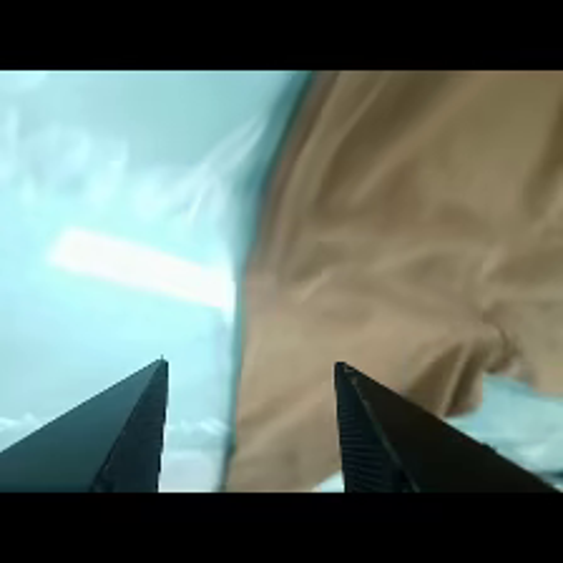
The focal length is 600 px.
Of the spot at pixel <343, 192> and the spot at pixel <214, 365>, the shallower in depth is the spot at pixel <343, 192>.
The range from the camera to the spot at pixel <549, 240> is 31.5 centimeters.
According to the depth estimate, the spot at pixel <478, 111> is 22.6 centimeters from the camera.
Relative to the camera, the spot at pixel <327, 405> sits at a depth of 33.7 centimeters.
